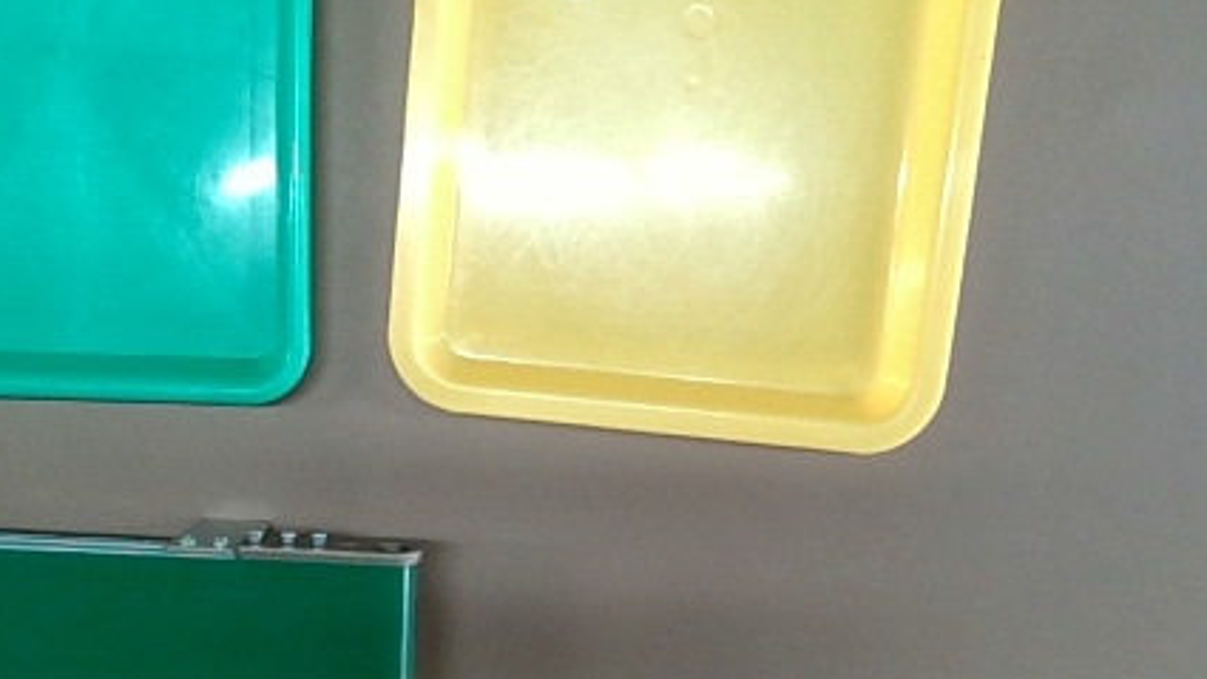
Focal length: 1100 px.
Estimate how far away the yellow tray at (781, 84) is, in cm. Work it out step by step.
Physical size ≈ 26.4 cm
Edges: (412, 53), (984, 101)
Size in the image = √((984 − 412)² + (101 − 53)²) = 574 px
Depth = focal length × physical size ÷ size in the image = 1100 × 26.4 ÷ 574 = 50.6 cm
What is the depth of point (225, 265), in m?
0.55
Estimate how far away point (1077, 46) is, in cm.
52.3
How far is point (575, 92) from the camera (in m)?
0.53
